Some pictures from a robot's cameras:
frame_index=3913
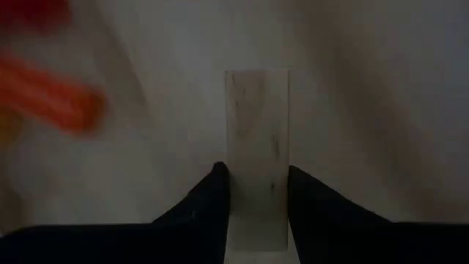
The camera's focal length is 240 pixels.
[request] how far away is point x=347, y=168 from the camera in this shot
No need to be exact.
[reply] 149 millimeters
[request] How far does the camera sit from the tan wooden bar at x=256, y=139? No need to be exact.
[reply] 94 millimeters
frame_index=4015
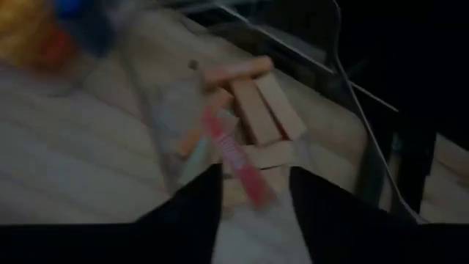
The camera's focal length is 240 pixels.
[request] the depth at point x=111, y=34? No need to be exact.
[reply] 243 millimeters
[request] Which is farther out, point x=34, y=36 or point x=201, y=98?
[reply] point x=201, y=98
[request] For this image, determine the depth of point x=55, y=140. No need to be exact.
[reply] 216 millimeters
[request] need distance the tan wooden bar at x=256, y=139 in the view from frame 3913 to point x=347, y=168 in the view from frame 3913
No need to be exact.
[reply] 86 millimeters
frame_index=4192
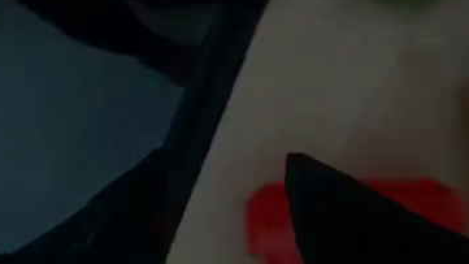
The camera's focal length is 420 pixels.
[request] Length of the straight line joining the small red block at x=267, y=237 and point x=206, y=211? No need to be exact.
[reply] 47 millimeters
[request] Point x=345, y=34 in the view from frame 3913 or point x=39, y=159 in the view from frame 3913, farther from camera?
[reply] point x=39, y=159 in the view from frame 3913
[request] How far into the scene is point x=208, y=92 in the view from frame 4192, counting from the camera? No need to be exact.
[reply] 184 millimeters
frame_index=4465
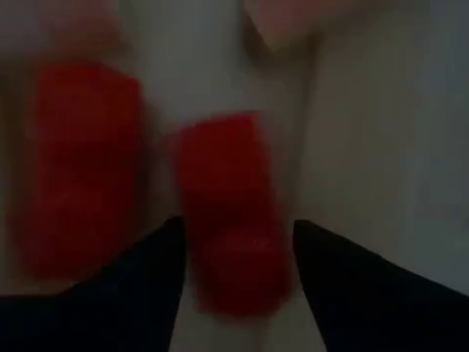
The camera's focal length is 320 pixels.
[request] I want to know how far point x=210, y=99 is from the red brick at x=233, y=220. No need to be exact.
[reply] 46 millimeters
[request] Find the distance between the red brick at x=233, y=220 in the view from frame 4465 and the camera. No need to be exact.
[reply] 92 millimeters
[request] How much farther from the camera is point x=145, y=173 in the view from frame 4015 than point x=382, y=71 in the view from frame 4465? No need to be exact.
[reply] 117 millimeters
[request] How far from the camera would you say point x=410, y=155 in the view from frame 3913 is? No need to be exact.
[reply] 145 millimeters
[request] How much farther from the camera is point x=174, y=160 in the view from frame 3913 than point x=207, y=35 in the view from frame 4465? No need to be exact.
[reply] 52 millimeters
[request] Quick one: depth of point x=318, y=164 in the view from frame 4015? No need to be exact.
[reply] 274 millimeters
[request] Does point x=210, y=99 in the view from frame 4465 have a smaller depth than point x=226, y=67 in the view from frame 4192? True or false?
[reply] true
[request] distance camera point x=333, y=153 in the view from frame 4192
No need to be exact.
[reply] 169 millimeters
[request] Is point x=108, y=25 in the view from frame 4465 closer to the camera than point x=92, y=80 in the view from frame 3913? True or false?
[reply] true
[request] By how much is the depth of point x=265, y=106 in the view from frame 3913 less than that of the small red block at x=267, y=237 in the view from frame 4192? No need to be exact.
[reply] 47 millimeters
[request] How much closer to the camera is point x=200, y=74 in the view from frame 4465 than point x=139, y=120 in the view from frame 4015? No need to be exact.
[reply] 127 millimeters
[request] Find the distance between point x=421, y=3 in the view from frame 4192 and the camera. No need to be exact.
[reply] 162 millimeters
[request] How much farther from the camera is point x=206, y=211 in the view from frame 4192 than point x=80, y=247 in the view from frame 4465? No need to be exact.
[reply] 93 millimeters
